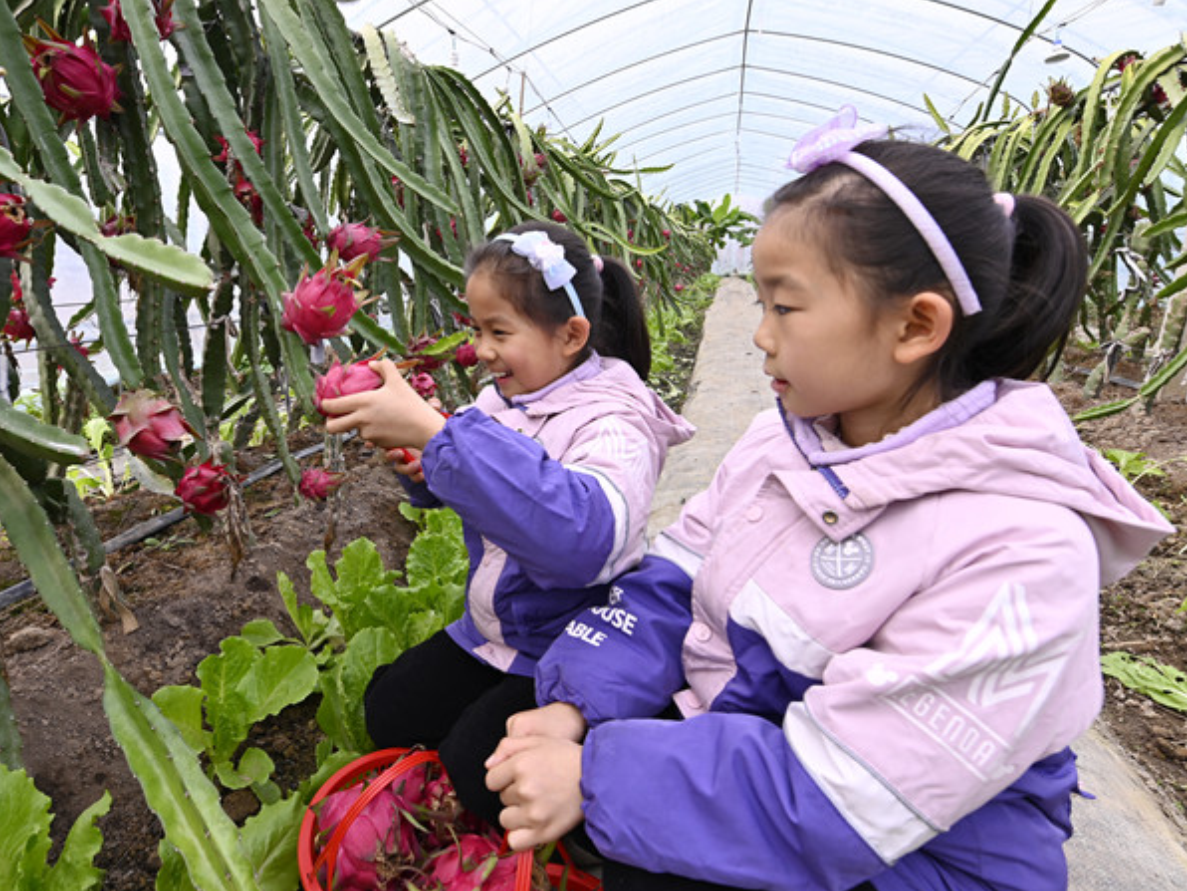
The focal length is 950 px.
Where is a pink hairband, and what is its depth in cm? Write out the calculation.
Pixel: (889, 184)
Edge pixels: (819, 126), (978, 299)
Apparent size = √((978 - 819)² + (299 - 126)²) = 235 px
Real size ≈ 15.8 cm
Depth = focal length · real size / apparent size = 950 · 15.8 / 235 = 63.9 cm
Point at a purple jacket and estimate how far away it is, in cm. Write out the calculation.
Pixel: (861, 656)
Edge pixels: (592, 824), (1136, 495)
Apparent size = √((1136 - 592)² + (824 - 495)²) = 636 px
Real size ≈ 39.0 cm
Depth = focal length · real size / apparent size = 950 · 39.0 / 636 = 58.3 cm
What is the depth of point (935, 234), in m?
0.584
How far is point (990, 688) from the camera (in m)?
0.531
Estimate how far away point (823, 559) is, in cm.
61.8
